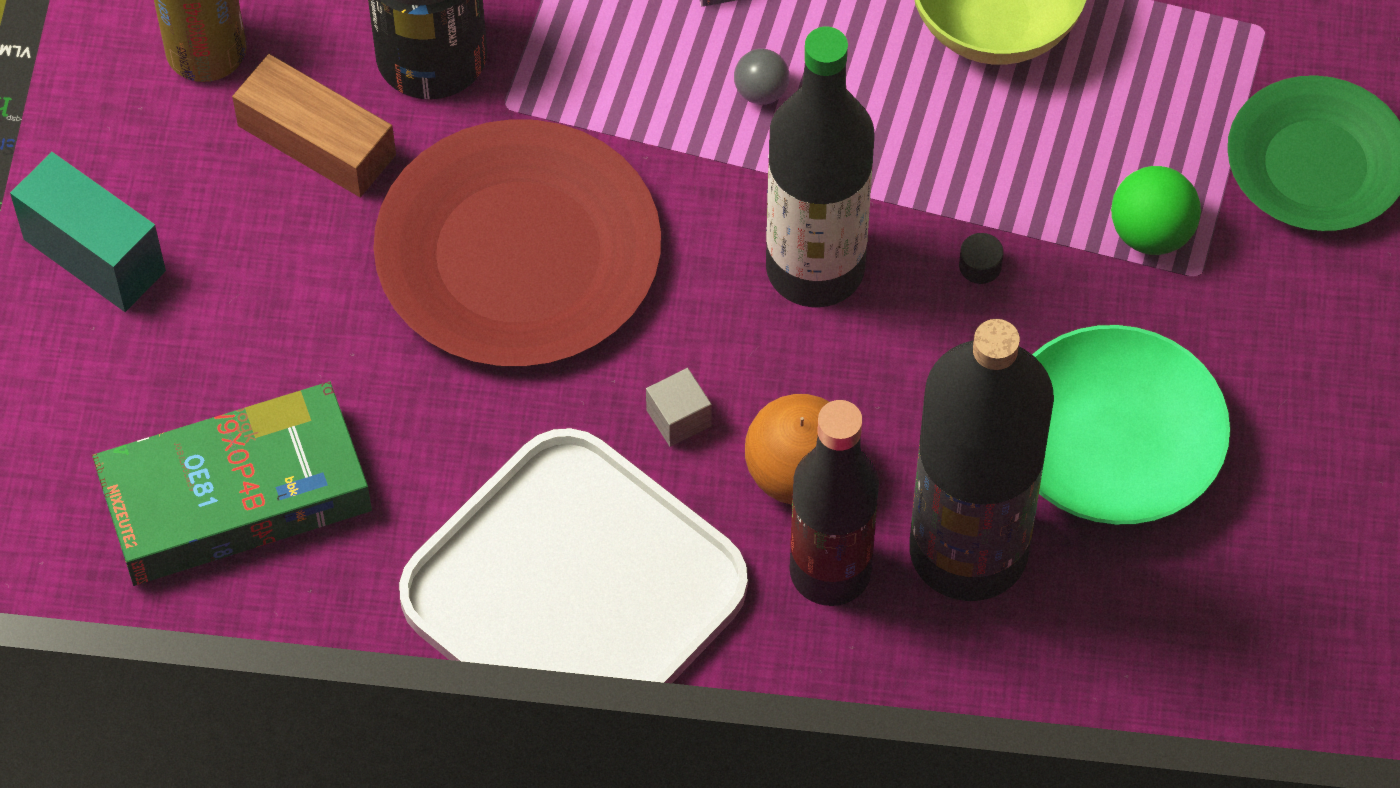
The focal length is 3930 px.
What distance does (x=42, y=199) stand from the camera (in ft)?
9.664

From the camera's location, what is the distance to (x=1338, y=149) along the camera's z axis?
3.040m

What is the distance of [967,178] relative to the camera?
3.033m

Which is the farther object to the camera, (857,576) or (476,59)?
(476,59)

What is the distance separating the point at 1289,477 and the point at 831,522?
1.260ft

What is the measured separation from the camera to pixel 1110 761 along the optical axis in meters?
2.168

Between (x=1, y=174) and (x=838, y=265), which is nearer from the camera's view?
(x=838, y=265)

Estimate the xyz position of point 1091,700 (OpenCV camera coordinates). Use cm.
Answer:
(28.1, 22.0, 282.3)

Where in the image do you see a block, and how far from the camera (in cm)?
(88,231), 293.2 cm

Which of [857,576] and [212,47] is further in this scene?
[212,47]

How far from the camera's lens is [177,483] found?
2.862 meters

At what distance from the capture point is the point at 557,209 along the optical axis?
9.896ft

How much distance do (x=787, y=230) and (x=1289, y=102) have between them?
436mm

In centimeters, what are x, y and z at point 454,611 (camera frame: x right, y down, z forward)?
(-17.8, 15.8, 285.4)

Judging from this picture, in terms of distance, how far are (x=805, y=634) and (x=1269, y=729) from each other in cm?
33.9

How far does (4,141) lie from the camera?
13.330 ft

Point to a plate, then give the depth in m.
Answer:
[1317, 153], 3.039 m

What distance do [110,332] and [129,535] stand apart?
0.199 m

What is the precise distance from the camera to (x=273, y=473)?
2.866 metres
